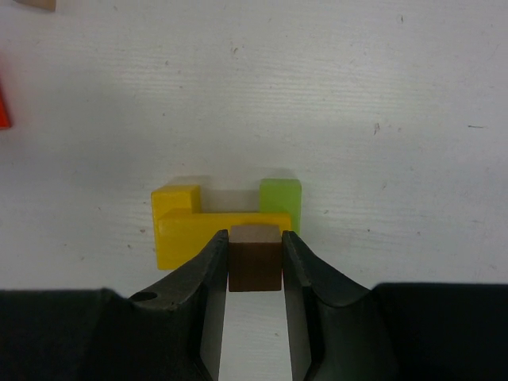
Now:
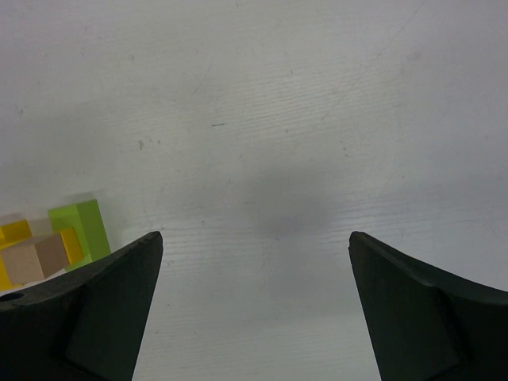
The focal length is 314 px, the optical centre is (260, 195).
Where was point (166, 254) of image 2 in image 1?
[361, 259]
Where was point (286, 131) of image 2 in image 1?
out of view
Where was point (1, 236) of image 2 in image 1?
[188, 204]
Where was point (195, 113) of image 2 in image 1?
[454, 106]
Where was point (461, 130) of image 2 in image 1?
out of view
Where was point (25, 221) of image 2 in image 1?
[198, 186]
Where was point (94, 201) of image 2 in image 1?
[297, 181]
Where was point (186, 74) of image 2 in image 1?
[460, 58]
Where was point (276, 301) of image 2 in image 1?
hidden
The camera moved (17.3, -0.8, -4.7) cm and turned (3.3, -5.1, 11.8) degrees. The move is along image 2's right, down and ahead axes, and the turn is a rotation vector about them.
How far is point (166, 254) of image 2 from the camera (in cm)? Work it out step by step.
In image 1: (361, 259)
Lens distortion: small
Corrected for the turn = (361, 259) rotated by (-3.3, 5.1, -11.8) degrees = (408, 254)
Disparity in x = 408 − 166 = 242 px
Pixels from centre = 408 − 260 = 148 px
Depth = (focal length × move right − pixels from centre × move ahead) / disparity = (314 × 17.3 − 148 × (-4.7)) / 242 = (5432.2 − (-695.6)) / 242 = 6127.8 / 242 = 25.3 cm
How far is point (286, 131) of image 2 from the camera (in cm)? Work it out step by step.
In image 1: out of view, so can't triangulate
Depth by eye ≈ 22.9 cm
